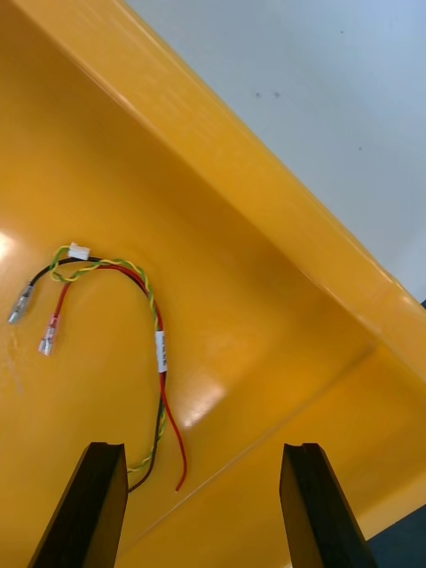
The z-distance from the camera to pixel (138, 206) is 154 millimetres.
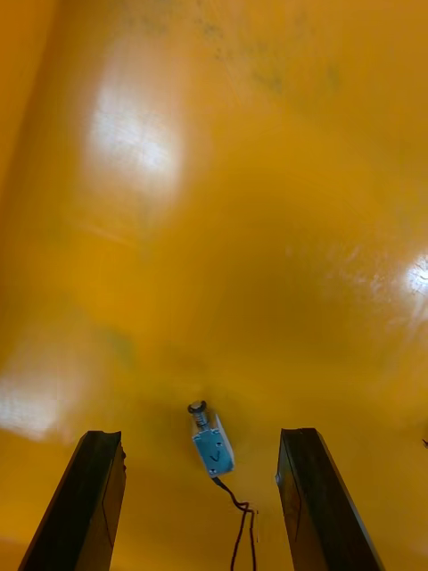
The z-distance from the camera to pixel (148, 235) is 117 millimetres.
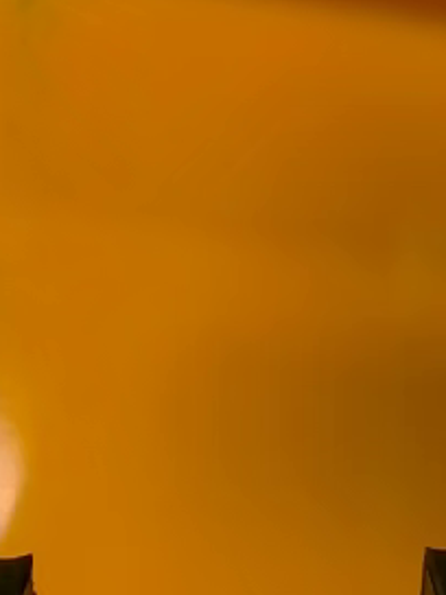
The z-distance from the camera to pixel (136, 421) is 272 millimetres.
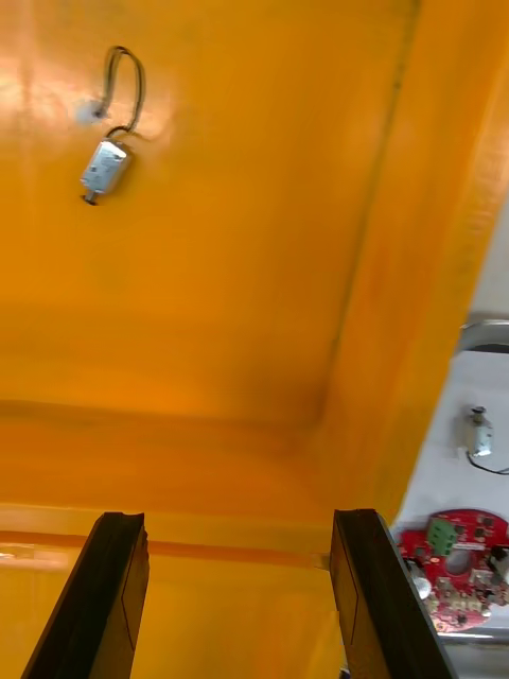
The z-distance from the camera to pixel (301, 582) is 185 millimetres.
